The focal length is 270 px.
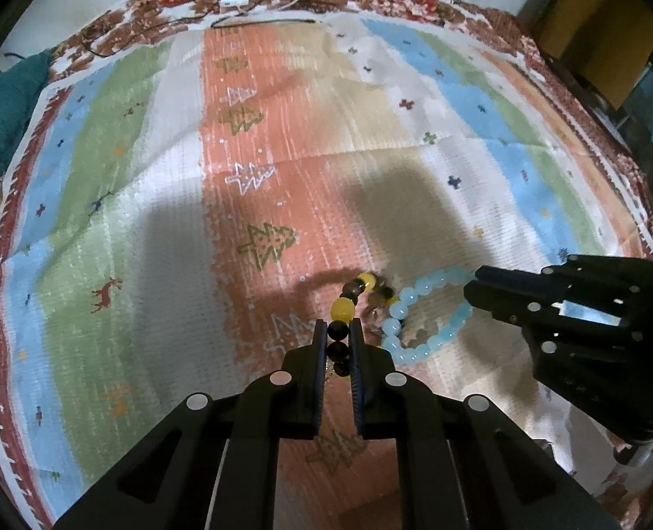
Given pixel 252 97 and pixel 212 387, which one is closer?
pixel 212 387

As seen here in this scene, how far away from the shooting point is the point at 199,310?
0.544ft

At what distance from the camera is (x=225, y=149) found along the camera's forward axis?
21.2cm

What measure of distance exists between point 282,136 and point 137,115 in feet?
0.634

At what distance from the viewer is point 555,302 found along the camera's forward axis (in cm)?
10.3

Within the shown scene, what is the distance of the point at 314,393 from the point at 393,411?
25mm

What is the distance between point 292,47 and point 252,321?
386 mm

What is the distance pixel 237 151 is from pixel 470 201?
228 mm

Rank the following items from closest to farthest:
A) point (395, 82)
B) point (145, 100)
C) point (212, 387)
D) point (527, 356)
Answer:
point (212, 387)
point (527, 356)
point (145, 100)
point (395, 82)

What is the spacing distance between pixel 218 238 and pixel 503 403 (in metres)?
0.264

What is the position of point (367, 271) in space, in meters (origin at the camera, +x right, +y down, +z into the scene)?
(0.030, 0.005, 0.193)

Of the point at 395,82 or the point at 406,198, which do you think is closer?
the point at 406,198

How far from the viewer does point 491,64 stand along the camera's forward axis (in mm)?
433

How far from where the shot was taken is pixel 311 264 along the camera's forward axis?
18.9 cm

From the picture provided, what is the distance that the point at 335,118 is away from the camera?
0.246 meters

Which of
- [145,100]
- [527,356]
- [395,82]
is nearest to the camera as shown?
[527,356]

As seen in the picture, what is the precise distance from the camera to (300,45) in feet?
1.008

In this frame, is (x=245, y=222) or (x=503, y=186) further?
(x=503, y=186)

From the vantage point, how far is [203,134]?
0.673ft

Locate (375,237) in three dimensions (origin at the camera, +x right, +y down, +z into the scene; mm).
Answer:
(38, -22, 205)

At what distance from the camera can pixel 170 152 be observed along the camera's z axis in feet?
0.629

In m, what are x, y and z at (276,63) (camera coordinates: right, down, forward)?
(-0.069, -0.268, 0.279)

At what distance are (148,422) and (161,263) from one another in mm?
117
